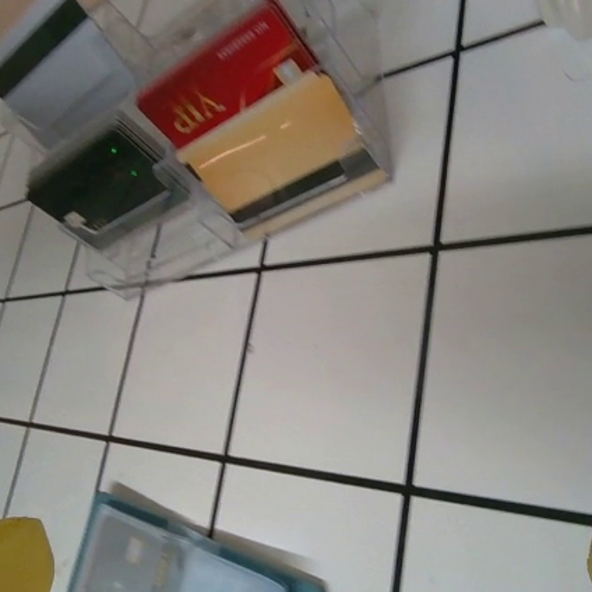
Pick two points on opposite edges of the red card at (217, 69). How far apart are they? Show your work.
True span ≈ 3.2 cm
Opposite edges: (203, 46), (243, 109)
Span in the image = √((243 − 203)² + (109 − 46)²) = 75 px
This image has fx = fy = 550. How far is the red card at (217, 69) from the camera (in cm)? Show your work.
Distance = focal length × true span / span in the image = 550 × 3.2 / 75 = 23.5 cm
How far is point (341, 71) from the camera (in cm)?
23.8
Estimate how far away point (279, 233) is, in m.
0.293
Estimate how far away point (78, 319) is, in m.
0.391
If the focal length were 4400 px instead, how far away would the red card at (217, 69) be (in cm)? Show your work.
Distance = focal length × true span / span in the image = 4400 × 3.2 / 75 = 187.7 cm
